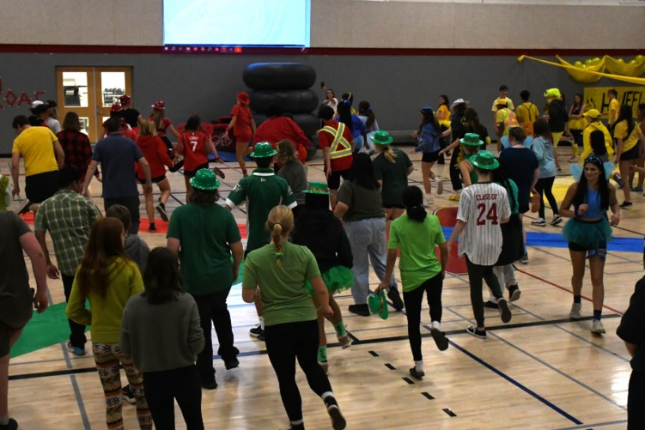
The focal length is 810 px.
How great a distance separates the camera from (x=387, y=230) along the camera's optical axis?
11.1 m

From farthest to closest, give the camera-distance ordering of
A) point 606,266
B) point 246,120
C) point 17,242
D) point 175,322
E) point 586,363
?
point 246,120 → point 606,266 → point 586,363 → point 17,242 → point 175,322

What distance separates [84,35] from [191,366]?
16.5m

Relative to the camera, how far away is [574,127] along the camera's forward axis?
68.0ft

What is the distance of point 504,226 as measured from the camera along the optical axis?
7676 mm

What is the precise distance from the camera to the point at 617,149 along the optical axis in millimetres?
13520

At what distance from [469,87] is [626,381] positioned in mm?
17569

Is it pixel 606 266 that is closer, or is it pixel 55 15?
pixel 606 266

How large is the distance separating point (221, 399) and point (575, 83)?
68.0ft

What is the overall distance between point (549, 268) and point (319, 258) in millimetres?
4835

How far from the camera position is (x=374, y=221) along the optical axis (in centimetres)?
757

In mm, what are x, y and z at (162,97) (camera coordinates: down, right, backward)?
(-2973, -4037, -20407)

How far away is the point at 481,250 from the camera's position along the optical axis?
280 inches

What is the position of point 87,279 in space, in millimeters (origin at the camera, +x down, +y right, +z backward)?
(367, -1341, -4582)

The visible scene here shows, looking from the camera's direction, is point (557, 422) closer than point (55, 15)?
Yes

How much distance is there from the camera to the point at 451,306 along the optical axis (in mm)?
8392

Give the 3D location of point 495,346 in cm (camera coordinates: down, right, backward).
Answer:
(117, 155, -728)

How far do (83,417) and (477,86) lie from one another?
19.4 m

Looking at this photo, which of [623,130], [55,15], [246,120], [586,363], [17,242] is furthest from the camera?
[55,15]

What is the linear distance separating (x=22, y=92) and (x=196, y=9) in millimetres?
4652

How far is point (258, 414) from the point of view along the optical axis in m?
5.80

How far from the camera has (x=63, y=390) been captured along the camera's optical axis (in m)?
6.14

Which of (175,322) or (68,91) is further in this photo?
(68,91)
